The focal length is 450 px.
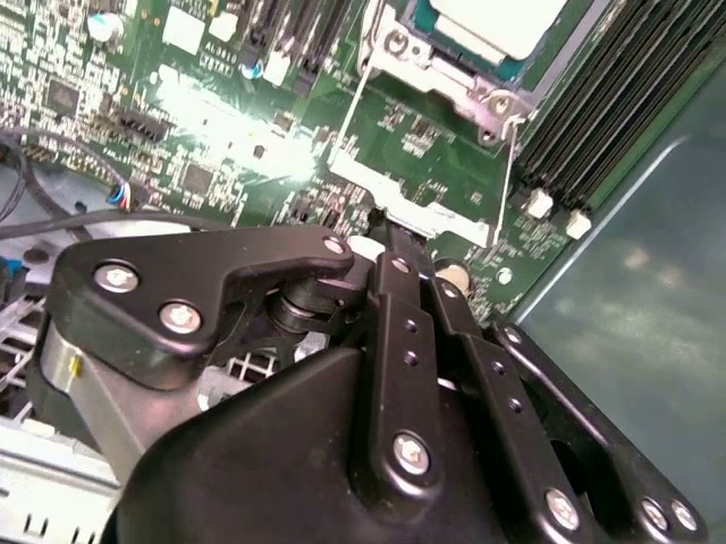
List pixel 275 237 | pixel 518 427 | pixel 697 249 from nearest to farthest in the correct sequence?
pixel 518 427 → pixel 275 237 → pixel 697 249

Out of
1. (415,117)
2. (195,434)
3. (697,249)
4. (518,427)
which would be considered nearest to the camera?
(195,434)

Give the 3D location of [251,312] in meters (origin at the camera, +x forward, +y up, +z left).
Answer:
(0.105, -0.010, 0.026)

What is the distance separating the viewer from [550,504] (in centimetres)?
6.7

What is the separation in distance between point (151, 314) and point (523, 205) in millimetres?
173

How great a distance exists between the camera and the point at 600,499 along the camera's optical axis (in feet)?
0.294

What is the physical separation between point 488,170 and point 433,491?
0.158m

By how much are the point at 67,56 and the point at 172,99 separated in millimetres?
41

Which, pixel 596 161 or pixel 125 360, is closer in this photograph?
pixel 125 360

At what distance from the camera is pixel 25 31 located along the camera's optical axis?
0.547 feet

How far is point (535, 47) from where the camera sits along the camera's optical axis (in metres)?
0.165

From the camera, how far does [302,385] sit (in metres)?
0.077

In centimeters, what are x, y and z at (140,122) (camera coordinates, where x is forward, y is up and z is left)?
(18.1, 5.9, 9.0)

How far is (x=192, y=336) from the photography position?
71mm

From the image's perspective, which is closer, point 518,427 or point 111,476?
point 518,427

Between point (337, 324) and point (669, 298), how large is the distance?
0.122m

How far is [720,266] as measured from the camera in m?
0.144

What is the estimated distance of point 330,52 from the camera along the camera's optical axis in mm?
170

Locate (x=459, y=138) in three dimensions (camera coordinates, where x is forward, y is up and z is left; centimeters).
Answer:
(18.8, 5.4, -4.1)

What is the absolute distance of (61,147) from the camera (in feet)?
0.621

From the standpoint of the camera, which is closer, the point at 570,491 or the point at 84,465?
the point at 570,491

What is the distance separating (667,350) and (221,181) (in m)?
0.192

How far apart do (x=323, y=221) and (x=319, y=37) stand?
0.247 feet
